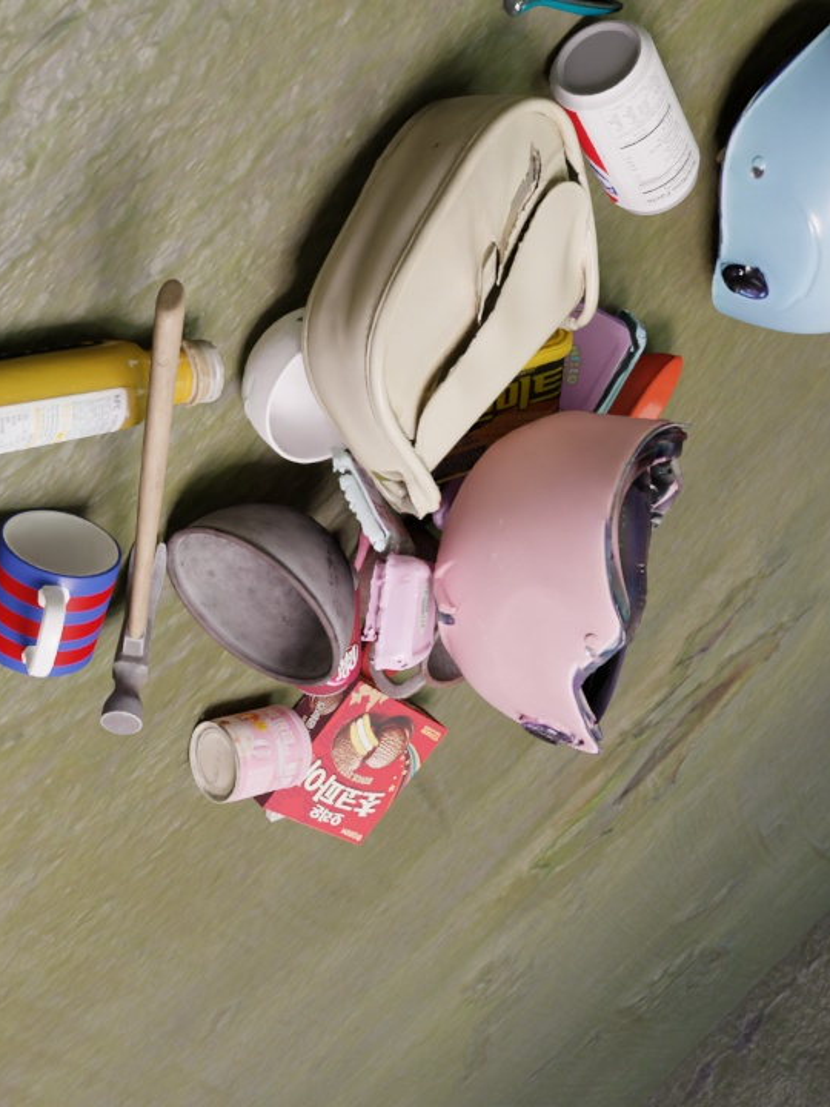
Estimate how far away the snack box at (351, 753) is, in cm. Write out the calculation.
Endpoints: (372, 685), (309, 827)
True span ≈ 13.6 cm
Span in pixels = √((372 − 309)² + (827 − 685)²) = 155 px
Focal length ≈ 1410 px
Depth = focal length × true span ÷ span in pixels = 1410 × 13.6 ÷ 155 = 123.7 cm
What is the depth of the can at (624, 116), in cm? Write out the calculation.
Endpoints: (581, 28), (672, 208)
True span ≈ 13.7 cm
Span in pixels = √((672 − 581)² + (208 − 28)²) = 202 px
Depth = focal length × true span ÷ span in pixels = 1410 × 13.7 ÷ 202 = 95.6 cm
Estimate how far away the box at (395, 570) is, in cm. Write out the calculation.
Endpoints: (345, 449), (386, 676)
True span ≈ 15.8 cm
Span in pixels = √((386 − 345)² + (676 − 449)²) = 231 px
Depth = focal length × true span ÷ span in pixels = 1410 × 15.8 ÷ 231 = 96.4 cm
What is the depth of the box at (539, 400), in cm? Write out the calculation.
Endpoints: (436, 476), (646, 330)
True span ≈ 20.5 cm
Span in pixels = √((646 − 436)² + (476 − 330)²) = 256 px
Depth = focal length × true span ÷ span in pixels = 1410 × 20.5 ÷ 256 = 112.9 cm
